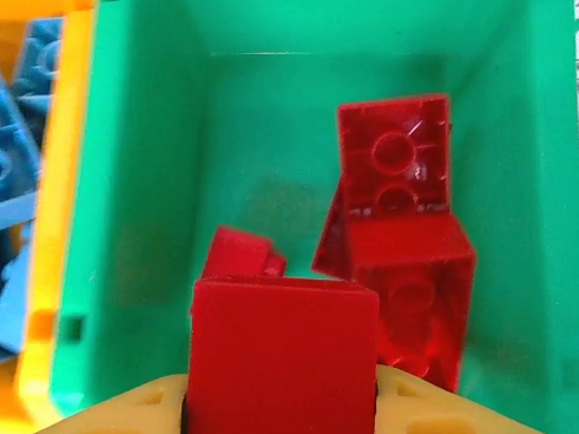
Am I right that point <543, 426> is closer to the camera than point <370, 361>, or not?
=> Nope.
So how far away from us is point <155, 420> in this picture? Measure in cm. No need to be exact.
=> From the lens, point <155, 420> is about 7 centimeters away.
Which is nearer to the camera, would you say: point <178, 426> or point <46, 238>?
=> Checking point <178, 426> against point <46, 238>, the one with less depth is point <178, 426>.
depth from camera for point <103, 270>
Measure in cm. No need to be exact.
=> From where the picture was taken, point <103, 270> is about 11 centimeters away.
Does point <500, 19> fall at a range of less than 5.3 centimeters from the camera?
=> Nope.
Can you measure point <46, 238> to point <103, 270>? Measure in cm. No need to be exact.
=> distance from point <46, 238> to point <103, 270> is roughly 2 centimeters
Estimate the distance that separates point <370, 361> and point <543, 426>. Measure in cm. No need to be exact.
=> The 3D distance between point <370, 361> and point <543, 426> comes to 6 centimeters.
